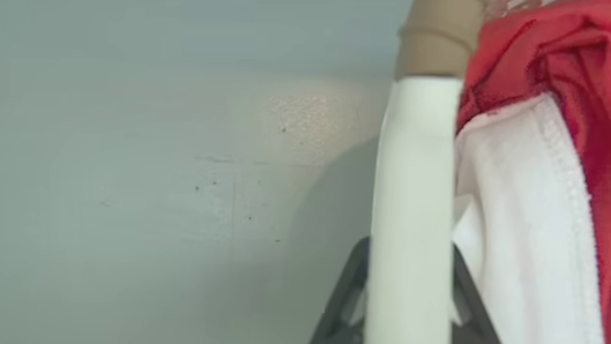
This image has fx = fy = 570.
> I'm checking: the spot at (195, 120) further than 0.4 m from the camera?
No.
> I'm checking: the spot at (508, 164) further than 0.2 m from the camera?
No.
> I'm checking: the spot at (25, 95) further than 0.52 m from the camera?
No.
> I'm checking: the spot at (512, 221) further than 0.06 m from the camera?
Yes.
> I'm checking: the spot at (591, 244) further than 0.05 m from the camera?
Yes.
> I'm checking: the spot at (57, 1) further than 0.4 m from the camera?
No.
